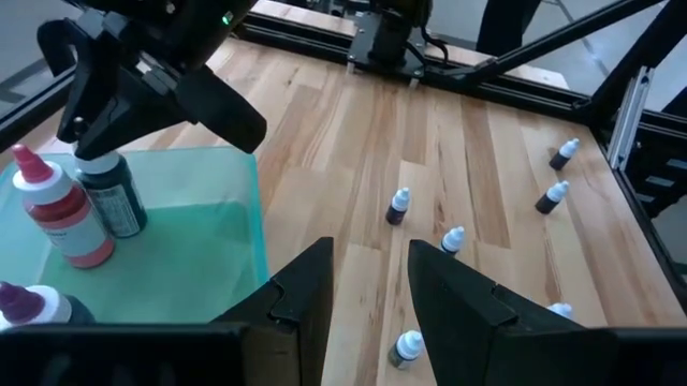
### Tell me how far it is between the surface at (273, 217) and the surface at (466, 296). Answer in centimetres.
30.4 centimetres

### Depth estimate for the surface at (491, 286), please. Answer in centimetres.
7.3 centimetres

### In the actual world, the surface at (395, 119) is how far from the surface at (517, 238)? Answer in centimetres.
23.2 centimetres

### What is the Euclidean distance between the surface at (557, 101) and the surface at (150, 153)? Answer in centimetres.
63.8 centimetres

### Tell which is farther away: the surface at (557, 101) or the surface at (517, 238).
the surface at (557, 101)

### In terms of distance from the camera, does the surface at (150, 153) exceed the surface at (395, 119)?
no

